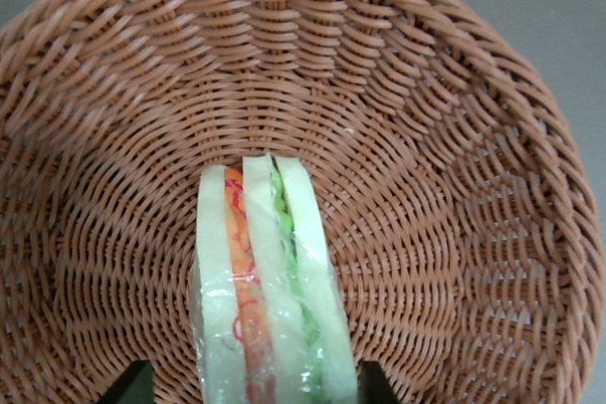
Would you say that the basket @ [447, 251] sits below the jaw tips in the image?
No.
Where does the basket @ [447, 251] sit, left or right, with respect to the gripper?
Right.
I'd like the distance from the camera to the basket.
0.200 metres.
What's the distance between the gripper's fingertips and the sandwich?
0.041 metres.
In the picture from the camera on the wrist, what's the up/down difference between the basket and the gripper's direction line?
0.043 metres up.
